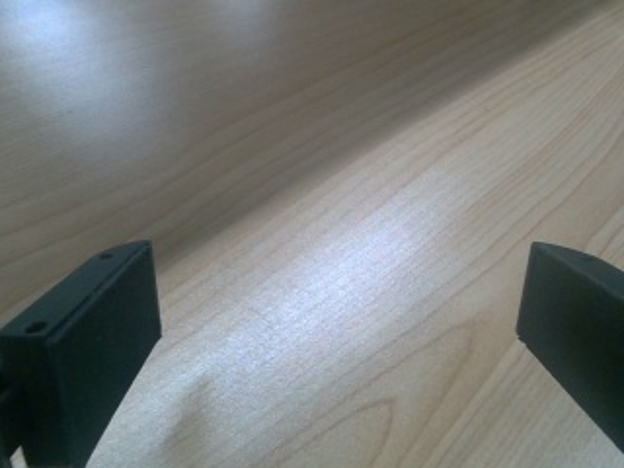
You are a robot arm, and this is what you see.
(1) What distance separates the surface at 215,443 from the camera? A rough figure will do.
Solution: 114 millimeters.
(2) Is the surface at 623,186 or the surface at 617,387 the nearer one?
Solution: The surface at 617,387.
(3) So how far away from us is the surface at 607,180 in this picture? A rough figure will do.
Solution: 187 millimeters.
